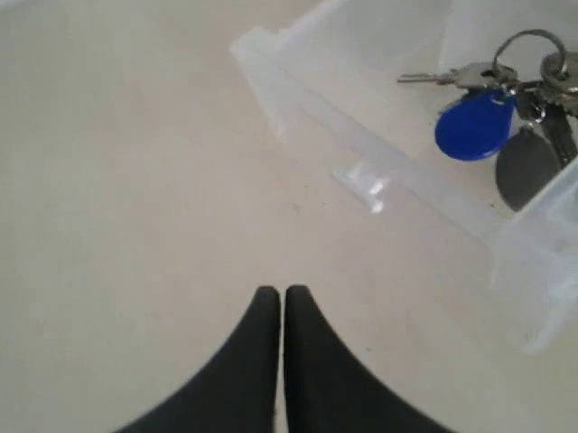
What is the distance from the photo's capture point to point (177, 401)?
0.067 m

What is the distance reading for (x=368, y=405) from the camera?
0.065 meters

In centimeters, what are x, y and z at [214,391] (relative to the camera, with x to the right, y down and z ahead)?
(-1.1, 3.0, 6.9)

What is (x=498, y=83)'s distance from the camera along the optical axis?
0.245m

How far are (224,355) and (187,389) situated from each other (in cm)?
1.1

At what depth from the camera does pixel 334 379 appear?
73 mm

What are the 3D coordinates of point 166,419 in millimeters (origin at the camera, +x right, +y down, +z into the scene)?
(-16, 30, 61)

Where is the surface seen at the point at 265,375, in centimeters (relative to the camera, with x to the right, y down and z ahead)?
(-0.4, 3.0, 7.6)

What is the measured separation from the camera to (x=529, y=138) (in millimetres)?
234

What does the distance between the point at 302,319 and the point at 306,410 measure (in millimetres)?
32

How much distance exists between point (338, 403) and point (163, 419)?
25mm

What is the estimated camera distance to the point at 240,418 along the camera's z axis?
0.201ft

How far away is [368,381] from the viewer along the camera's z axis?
7.2 centimetres

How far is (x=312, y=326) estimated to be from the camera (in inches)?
3.70

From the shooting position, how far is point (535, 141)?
9.13 inches
